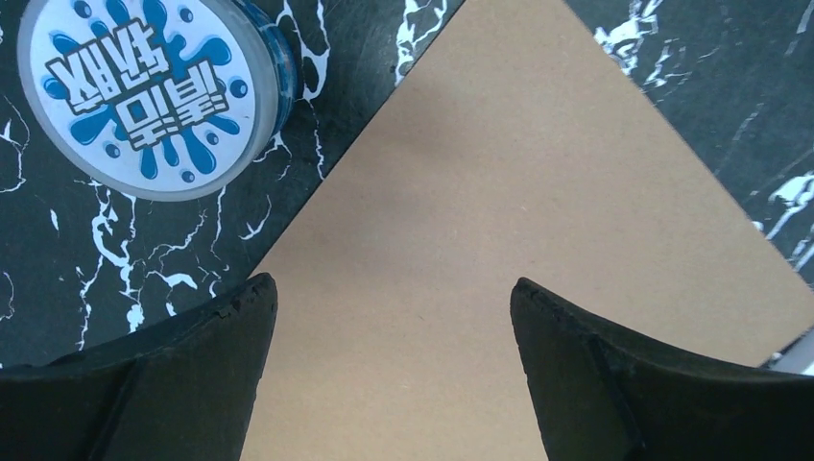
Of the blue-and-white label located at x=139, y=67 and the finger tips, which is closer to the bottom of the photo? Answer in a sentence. The finger tips are nearer the bottom of the photo than the blue-and-white label located at x=139, y=67.
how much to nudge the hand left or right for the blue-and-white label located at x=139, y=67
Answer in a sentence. The lateral move that lines the hand up with the blue-and-white label located at x=139, y=67 is 6.8 centimeters to the left.
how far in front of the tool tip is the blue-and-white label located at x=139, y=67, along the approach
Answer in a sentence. Looking down the gripper's axis, the fingertips are behind the blue-and-white label located at x=139, y=67 by 2.3 centimeters.
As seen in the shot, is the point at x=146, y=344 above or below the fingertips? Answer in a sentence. In the shot, the point at x=146, y=344 is below the fingertips.
